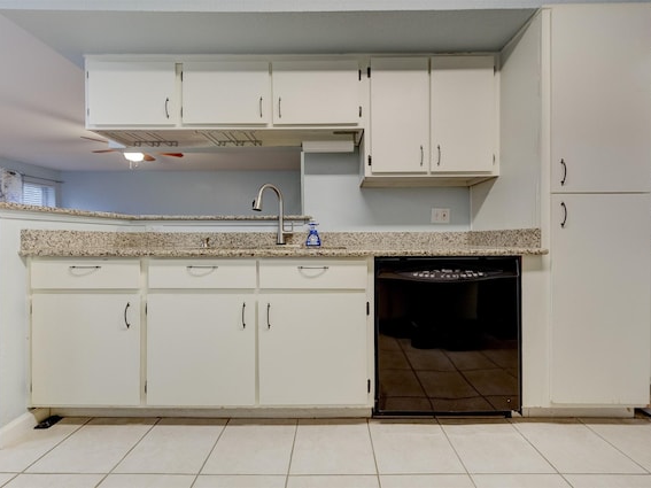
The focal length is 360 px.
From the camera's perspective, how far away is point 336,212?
2.35 meters

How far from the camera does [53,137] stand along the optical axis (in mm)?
4839

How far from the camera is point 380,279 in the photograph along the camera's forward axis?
171cm

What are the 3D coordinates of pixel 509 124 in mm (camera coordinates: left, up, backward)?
(-999, 648, -1944)

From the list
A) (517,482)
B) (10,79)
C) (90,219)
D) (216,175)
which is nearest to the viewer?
(517,482)

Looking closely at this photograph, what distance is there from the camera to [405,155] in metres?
2.03

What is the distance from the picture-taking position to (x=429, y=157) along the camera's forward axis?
2034mm

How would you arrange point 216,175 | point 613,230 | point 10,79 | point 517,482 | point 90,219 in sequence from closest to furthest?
point 517,482, point 613,230, point 90,219, point 10,79, point 216,175

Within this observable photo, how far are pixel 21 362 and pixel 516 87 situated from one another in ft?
9.19

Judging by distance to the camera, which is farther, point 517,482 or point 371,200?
point 371,200

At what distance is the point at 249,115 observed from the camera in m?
2.03

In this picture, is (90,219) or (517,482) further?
(90,219)

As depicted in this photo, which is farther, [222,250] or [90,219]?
[90,219]

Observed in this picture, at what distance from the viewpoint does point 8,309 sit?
1.63 m

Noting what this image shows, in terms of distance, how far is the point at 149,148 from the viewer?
245cm

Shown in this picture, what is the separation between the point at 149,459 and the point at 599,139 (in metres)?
2.46

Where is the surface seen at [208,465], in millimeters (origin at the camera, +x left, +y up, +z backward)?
(472, -894, -1452)

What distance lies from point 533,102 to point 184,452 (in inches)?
89.8

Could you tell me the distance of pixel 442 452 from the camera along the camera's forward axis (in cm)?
151

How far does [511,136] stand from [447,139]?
33 centimetres

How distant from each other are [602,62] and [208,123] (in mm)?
2007

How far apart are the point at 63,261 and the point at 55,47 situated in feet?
3.99

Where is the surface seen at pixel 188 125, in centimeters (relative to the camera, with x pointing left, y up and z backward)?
(77, 67, -203)
